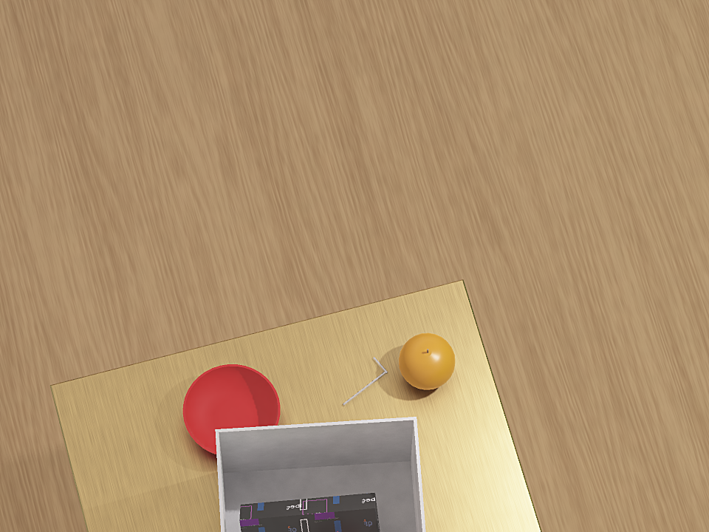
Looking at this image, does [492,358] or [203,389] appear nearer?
[203,389]

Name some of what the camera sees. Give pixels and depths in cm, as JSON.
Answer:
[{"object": "hex key", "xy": [370, 383], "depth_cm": 425.3}]

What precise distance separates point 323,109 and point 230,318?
1.367 feet

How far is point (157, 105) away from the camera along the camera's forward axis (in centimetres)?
542.7

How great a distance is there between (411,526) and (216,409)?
0.309 meters

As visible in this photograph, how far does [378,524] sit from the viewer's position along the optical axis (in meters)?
4.108

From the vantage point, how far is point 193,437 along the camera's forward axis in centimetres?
419.1

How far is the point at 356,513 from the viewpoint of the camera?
4.073 m

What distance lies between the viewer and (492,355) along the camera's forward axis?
17.249 feet

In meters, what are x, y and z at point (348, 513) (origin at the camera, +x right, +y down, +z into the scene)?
(-0.007, 0.321, 4.073)

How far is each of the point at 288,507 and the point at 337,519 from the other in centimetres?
6.7

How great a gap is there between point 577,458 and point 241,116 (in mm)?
836

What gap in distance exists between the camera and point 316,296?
5.295 m

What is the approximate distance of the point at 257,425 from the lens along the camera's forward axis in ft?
13.877

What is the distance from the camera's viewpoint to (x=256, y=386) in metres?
4.239

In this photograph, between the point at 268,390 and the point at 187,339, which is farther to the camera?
the point at 187,339

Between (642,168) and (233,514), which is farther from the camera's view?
(642,168)

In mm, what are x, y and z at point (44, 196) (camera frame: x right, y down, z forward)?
(-528, -119, 5362)
